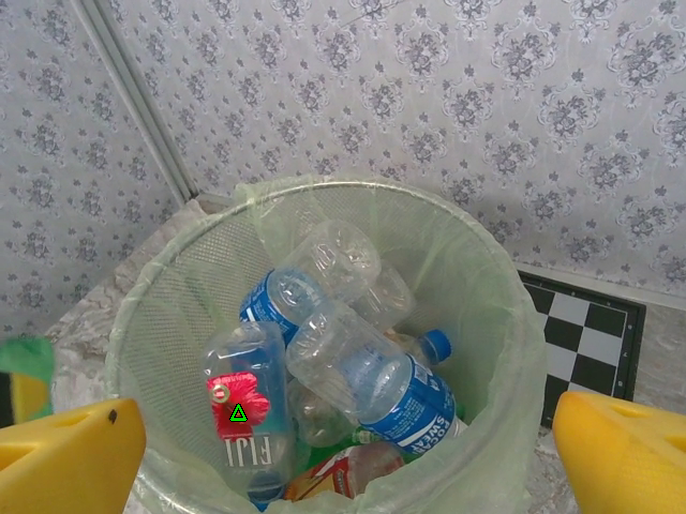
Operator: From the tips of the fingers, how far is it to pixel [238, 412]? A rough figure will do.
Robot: 22 cm
